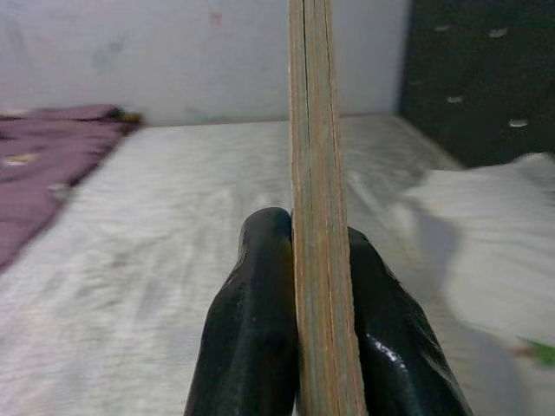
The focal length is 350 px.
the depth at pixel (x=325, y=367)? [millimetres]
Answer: Its depth is about 60 millimetres.
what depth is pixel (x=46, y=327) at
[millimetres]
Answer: About 572 millimetres.
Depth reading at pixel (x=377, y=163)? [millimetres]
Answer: Maybe 1067 millimetres.
